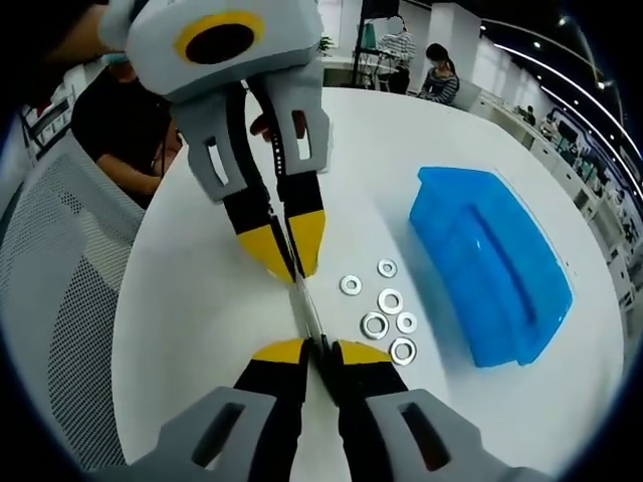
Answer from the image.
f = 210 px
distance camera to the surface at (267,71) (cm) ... 7.3
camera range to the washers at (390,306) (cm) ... 13.9
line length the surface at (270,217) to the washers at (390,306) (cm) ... 9.9
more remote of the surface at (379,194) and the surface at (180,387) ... surface at (379,194)
